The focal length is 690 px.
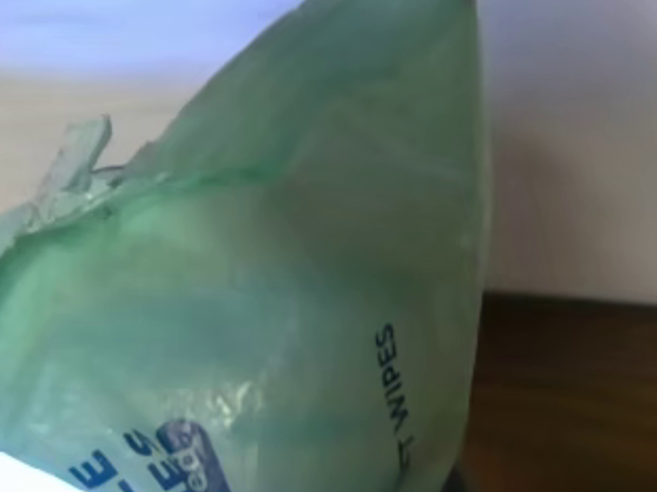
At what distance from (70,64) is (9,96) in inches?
1.12

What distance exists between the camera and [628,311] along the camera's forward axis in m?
0.281

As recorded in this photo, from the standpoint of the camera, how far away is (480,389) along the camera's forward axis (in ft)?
0.877

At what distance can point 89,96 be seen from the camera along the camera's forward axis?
19.8 centimetres

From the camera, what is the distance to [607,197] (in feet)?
0.715

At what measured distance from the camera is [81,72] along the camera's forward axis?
0.619ft

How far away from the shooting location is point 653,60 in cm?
16.6

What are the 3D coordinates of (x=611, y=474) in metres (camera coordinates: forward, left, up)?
(0.250, -0.104, -0.084)

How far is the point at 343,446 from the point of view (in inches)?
2.36

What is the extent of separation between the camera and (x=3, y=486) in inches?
7.22

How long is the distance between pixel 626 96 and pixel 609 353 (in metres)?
0.130

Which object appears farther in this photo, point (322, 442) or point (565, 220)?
point (565, 220)

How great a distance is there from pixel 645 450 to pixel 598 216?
94 mm

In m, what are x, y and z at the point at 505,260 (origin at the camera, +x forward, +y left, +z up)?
(0.262, -0.067, -0.006)

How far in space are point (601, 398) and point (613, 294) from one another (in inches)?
1.68

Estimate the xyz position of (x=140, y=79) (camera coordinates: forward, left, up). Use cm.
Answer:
(18.9, 5.2, 4.6)

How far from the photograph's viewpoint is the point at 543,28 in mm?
160

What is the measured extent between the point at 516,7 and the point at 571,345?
6.32 inches
